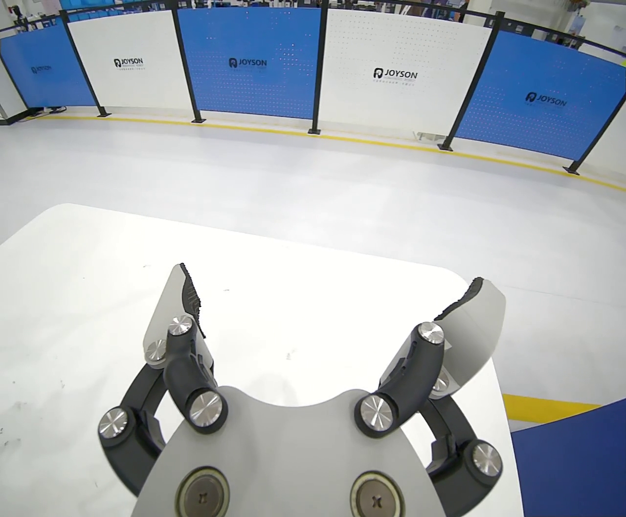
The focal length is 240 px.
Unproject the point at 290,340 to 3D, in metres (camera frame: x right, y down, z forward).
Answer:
(-0.011, 0.124, 0.364)

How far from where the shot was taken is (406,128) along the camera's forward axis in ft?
7.64

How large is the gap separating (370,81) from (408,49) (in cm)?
38.3

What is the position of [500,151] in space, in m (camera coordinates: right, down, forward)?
(2.124, -1.129, 2.243)

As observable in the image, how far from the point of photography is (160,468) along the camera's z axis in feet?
0.17

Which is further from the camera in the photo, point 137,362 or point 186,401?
point 137,362

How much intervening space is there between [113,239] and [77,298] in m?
0.14

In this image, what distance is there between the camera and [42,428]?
28.2 centimetres

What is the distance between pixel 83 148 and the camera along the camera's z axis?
2.15 metres

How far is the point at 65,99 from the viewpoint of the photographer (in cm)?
262.1

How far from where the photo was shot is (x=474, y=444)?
6.9cm

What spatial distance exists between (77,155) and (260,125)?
5.681ft

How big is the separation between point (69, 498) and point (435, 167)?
104.51 inches

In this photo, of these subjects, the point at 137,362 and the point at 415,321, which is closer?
the point at 137,362

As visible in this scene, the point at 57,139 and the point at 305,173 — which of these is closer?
the point at 305,173

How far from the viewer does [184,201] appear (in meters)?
1.64

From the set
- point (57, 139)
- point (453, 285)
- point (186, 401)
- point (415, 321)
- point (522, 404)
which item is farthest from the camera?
point (57, 139)

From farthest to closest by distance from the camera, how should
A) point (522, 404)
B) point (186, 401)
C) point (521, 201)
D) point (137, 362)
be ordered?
1. point (521, 201)
2. point (522, 404)
3. point (137, 362)
4. point (186, 401)

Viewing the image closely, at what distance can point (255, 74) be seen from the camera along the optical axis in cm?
224.1

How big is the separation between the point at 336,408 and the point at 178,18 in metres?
3.17

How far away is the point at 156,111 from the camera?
2644 millimetres

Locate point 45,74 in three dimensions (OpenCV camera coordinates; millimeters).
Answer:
(-2858, -2155, 2434)

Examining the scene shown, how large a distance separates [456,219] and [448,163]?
2.925 ft
